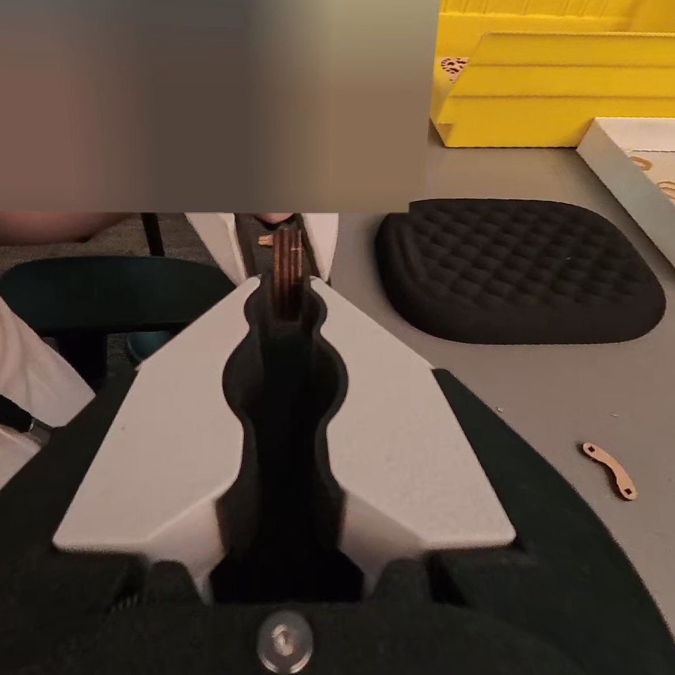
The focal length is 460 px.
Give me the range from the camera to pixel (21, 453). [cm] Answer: 21.5 cm
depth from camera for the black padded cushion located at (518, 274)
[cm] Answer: 31.3 cm
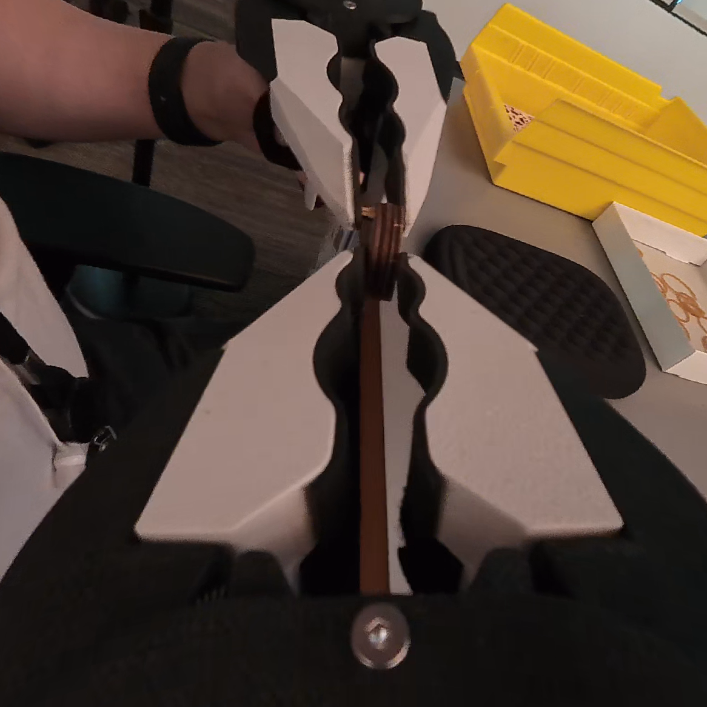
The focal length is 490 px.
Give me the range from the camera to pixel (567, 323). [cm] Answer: 34.2 cm
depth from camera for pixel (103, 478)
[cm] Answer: 7.6 cm
